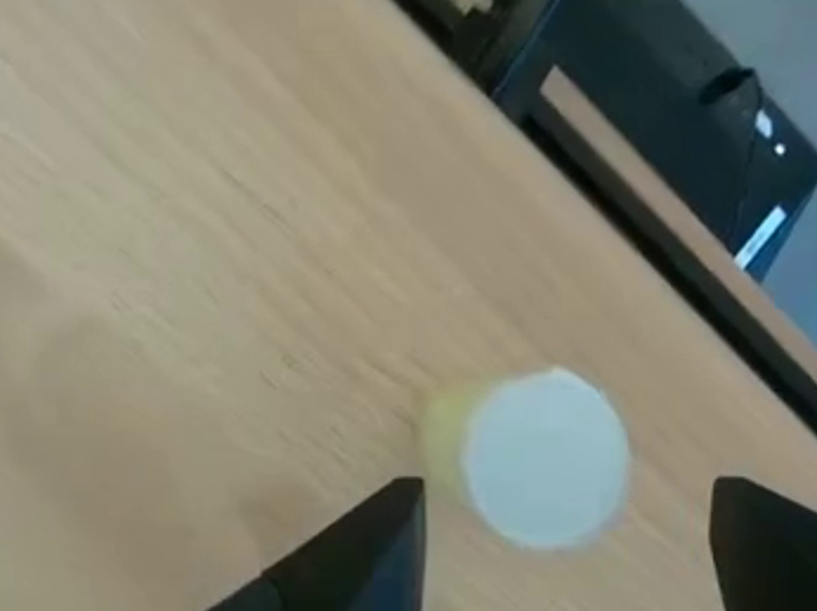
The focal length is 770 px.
Give me the range from the camera to the white-capped medicine bottle. I need it in cm. Roughly is fine. Tell me briefly. Answer: About 11 cm from the camera.
